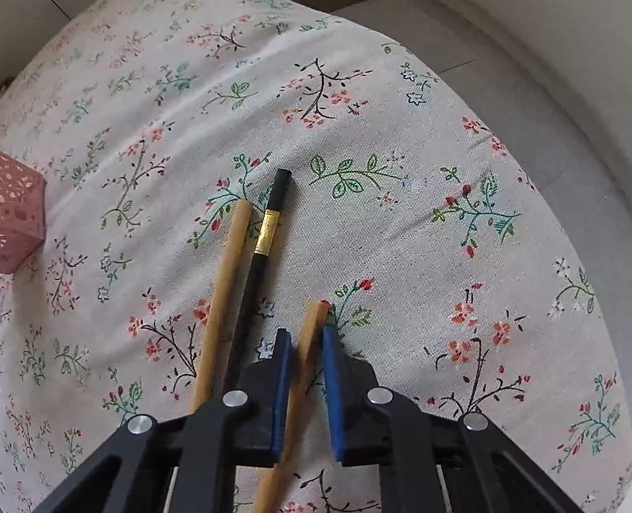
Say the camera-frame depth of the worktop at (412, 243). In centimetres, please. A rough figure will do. 13 centimetres
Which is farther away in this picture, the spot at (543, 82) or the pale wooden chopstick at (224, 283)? The spot at (543, 82)
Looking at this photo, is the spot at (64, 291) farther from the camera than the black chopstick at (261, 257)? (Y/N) Y
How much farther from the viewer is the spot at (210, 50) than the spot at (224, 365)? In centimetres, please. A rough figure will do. 5 centimetres
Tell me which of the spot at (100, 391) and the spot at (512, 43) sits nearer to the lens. The spot at (100, 391)
